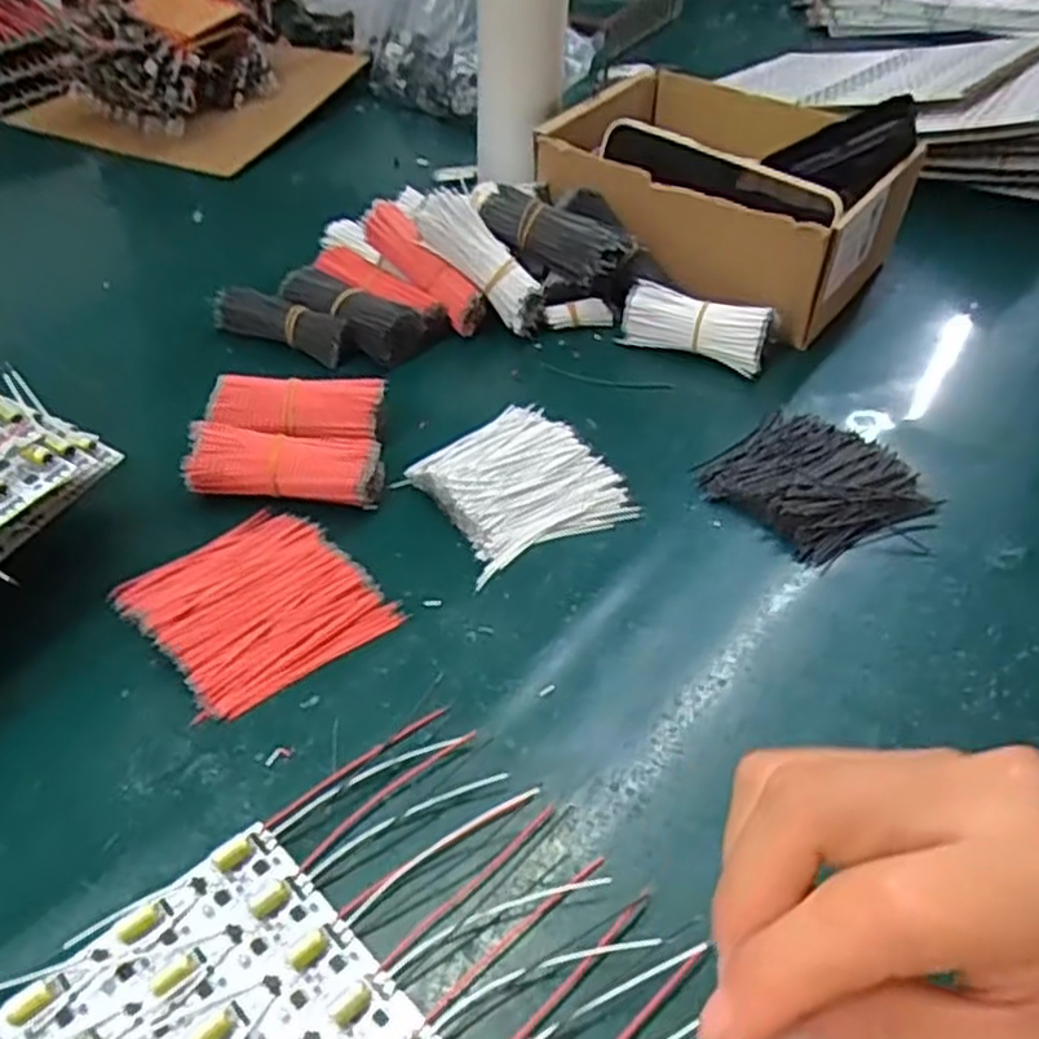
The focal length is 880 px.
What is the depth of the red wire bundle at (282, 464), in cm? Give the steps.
Edge pixels: (184, 457), (384, 480)
Actual size ≈ 10.0 cm
Size in pixels = √((384 - 184)² + (480 - 457)²) = 201 px
Distance = focal length × actual size / size in pixels = 880 × 10.0 / 201 = 43.8 cm
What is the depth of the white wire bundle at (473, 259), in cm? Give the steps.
Edge pixels: (419, 207), (535, 324)
Actual size ≈ 10.2 cm
Size in pixels = √((535 - 419)² + (324 - 207)²) = 165 px
Distance = focal length × actual size / size in pixels = 880 × 10.2 / 165 = 54.4 cm
